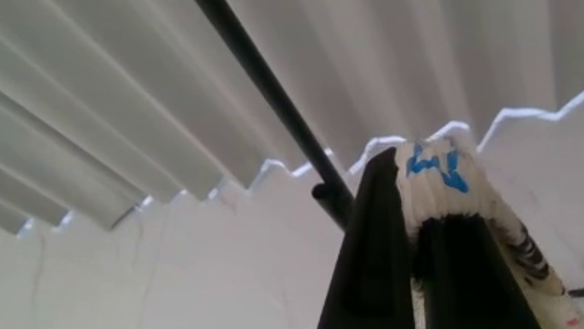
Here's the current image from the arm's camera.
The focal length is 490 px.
Depth reading at the spot at (317, 121)? Measure in meters. Number only. 1.43
Nearer to camera: the spot at (230, 325), or the spot at (103, 314)? spot at (230, 325)
Work out how far the spot at (240, 323) is from the camera's viewpoint. Measure in meters. Number only. 1.43
Verify: the spot at (509, 30) has smaller depth from the camera than the spot at (246, 242). yes
Work out how far the spot at (116, 3) is from the camera's viewpoint. Measure in meters. Number only. 1.18
How far is the spot at (509, 30) located from the spot at (230, 325)? Measure in meters. Number only. 1.10
